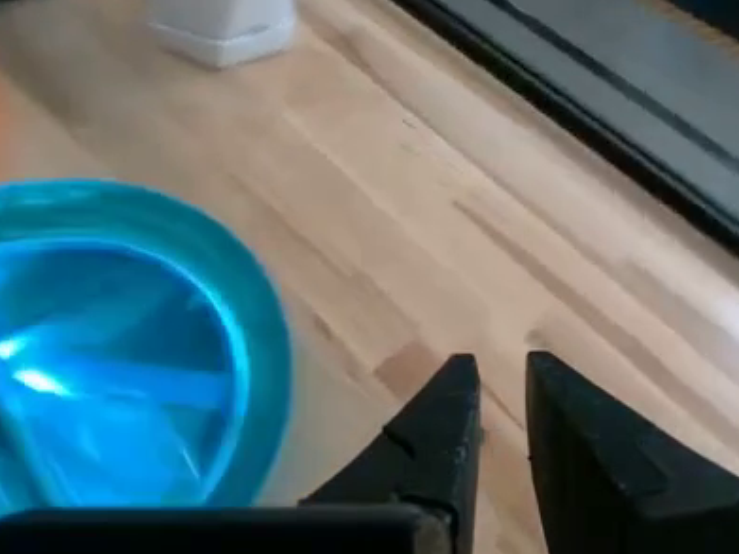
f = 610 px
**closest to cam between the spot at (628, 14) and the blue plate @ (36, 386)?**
The blue plate @ (36, 386) is closest.

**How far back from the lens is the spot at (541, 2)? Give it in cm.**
I'd say 229.7 centimetres.

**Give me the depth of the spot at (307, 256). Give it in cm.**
It's 42.5 centimetres away.

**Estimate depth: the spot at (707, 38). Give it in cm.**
It's roughly 224.0 centimetres from the lens.

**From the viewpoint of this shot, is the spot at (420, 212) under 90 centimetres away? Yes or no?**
Yes.

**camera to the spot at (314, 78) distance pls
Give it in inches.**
About 21.0 inches from the camera.

